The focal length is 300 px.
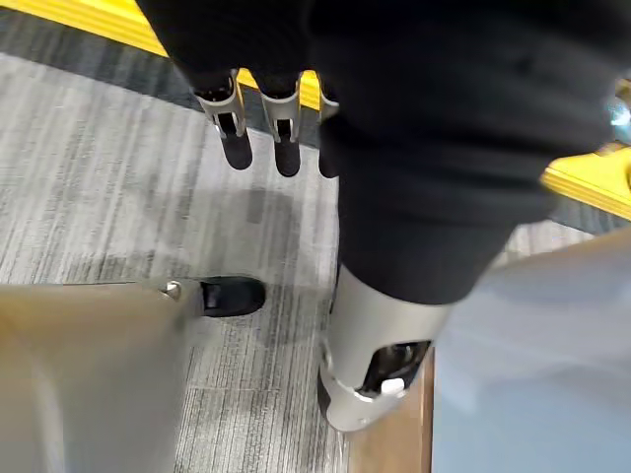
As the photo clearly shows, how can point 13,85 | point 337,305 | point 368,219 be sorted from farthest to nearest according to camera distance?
1. point 13,85
2. point 337,305
3. point 368,219

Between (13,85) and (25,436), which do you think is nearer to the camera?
(25,436)

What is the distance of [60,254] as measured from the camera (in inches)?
20.60

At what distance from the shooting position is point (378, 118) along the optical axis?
0.179 ft

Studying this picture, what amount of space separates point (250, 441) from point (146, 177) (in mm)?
533

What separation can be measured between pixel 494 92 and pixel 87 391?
5.26 inches

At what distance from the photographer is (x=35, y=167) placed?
52.8cm

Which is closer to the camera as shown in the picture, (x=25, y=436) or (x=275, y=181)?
(x=25, y=436)

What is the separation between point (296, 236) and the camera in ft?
2.049

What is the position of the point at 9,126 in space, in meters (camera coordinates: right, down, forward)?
(-0.563, -0.211, 0.522)

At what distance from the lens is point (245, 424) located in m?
0.548

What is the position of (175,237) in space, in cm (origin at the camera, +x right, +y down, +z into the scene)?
(-28.4, -1.3, 56.6)

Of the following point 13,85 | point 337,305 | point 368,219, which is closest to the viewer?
point 368,219

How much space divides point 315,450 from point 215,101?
0.644m

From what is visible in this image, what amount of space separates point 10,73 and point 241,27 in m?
0.775

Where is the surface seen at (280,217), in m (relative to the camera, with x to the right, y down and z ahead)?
(-0.091, -0.058, 0.620)

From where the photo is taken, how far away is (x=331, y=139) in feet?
0.209

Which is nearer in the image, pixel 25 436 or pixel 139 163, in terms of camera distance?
pixel 25 436

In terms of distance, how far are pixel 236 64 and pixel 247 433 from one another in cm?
62.6

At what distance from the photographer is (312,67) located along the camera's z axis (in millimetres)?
64

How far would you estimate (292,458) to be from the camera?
565 millimetres

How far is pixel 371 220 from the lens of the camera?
0.064m

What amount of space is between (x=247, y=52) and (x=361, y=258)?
0.054 metres
